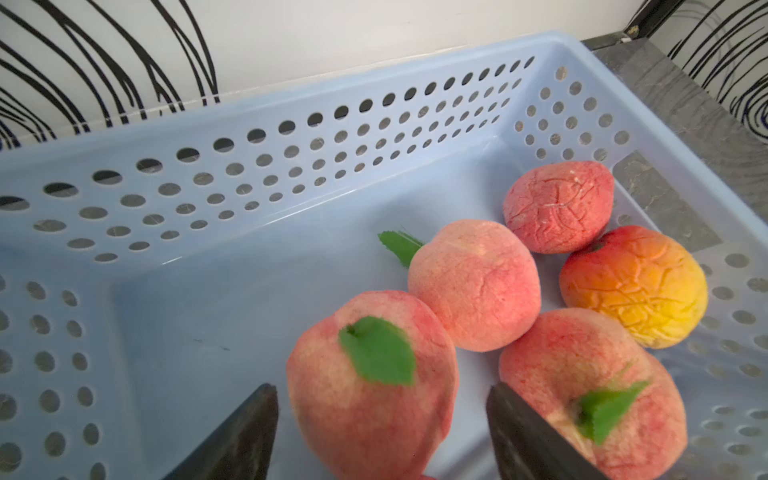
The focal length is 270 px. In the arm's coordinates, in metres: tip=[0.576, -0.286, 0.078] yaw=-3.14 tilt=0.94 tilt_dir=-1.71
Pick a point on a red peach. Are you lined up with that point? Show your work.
Red peach: pixel (374, 429)
Where the gripper would land if lowered straight down: (381, 394)
Error right in the picture ≈ -0.004 m
Error up in the picture ≈ -0.008 m
Picture right, in the arm's axes = (cos(yaw), sin(yaw)) = (cos(-3.14), sin(-3.14)) = (-1.000, -0.002)
Picture up, in the arm's axes = (-sin(yaw), cos(yaw)) = (0.002, -1.000)
Move = error right × picture right + error up × picture up = -0.004 × (-1.000, -0.002) + (-0.008) × (0.002, -1.000) = (0.004, 0.008) m
Target = tip + move = (0.576, -0.286) + (0.004, 0.008) = (0.580, -0.278) m
Distance to move = √(0.004² + 0.008²) = 0.009 m
Lined up (within 0.02 m)? 0.009 < 0.02, so yes
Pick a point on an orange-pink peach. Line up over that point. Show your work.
Orange-pink peach: pixel (473, 275)
Where the gripper would land if lowered straight down: (381, 394)
Error right in the picture ≈ 0.044 m
Error up in the picture ≈ 0.045 m
Picture right, in the arm's axes = (cos(yaw), sin(yaw)) = (cos(-3.14), sin(-3.14)) = (-1.000, -0.002)
Picture up, in the arm's axes = (-sin(yaw), cos(yaw)) = (0.002, -1.000)
Move = error right × picture right + error up × picture up = 0.044 × (-1.000, -0.002) + 0.045 × (0.002, -1.000) = (-0.044, -0.045) m
Target = tip + move = (0.576, -0.286) + (-0.044, -0.045) = (0.532, -0.331) m
Distance to move = √((-0.044)² + (-0.045)²) = 0.063 m
Lined up before the move (within 0.02 m)? 0.063 ≥ 0.02, so no
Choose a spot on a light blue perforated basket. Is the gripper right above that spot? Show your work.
Light blue perforated basket: pixel (188, 235)
Where the gripper would land if lowered straight down: (381, 394)
Error right in the picture ≈ -0.103 m
Error up in the picture ≈ 0.075 m
Picture right, in the arm's axes = (cos(yaw), sin(yaw)) = (cos(-3.14), sin(-3.14)) = (-1.000, -0.002)
Picture up, in the arm's axes = (-sin(yaw), cos(yaw)) = (0.002, -1.000)
Move = error right × picture right + error up × picture up = -0.103 × (-1.000, -0.002) + 0.075 × (0.002, -1.000) = (0.103, -0.075) m
Target = tip + move = (0.576, -0.286) + (0.103, -0.075) = (0.679, -0.361) m
Distance to move = √(0.103² + (-0.075)²) = 0.127 m
Lined up (within 0.02 m)? 0.127 ≥ 0.02, so no
